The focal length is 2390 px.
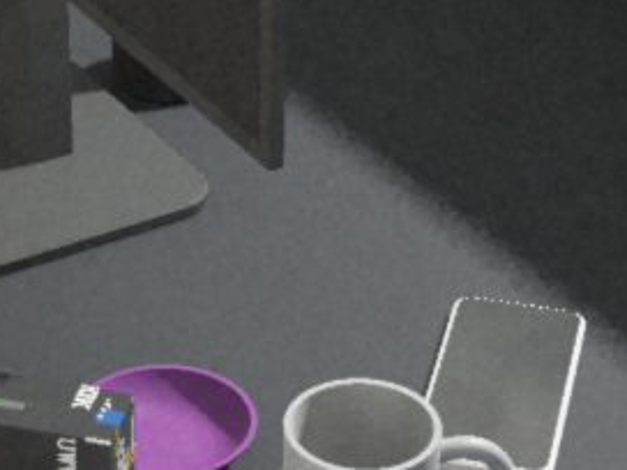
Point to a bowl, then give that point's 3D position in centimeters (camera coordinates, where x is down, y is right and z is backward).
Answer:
(183, 422), at (9.3, -6.5, -118.7)

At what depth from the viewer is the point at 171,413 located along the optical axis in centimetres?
119.3

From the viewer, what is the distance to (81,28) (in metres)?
1.544

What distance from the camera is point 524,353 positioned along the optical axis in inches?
48.74

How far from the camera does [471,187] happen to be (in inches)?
54.74

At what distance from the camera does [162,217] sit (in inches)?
52.84

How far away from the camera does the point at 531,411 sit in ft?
3.926

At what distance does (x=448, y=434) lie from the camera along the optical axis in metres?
1.179

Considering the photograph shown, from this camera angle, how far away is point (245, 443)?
114.9 cm
